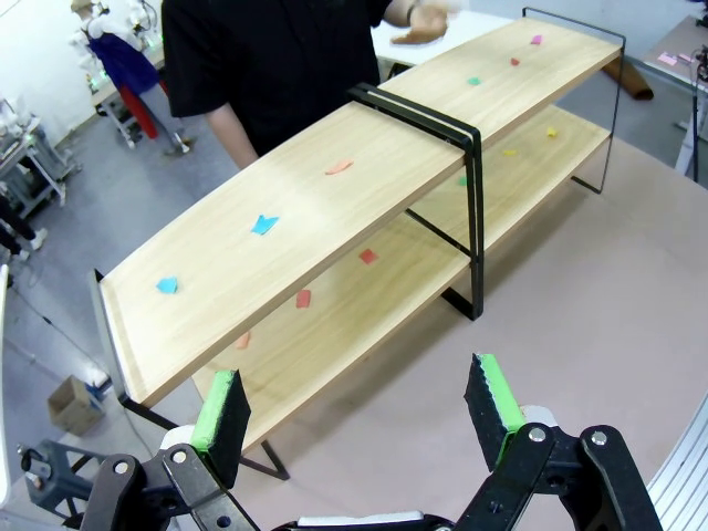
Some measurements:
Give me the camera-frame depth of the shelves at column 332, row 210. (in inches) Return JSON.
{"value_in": 14.8}
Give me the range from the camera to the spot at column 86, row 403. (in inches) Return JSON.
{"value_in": 62.5}
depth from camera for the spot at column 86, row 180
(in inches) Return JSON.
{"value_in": 138.5}
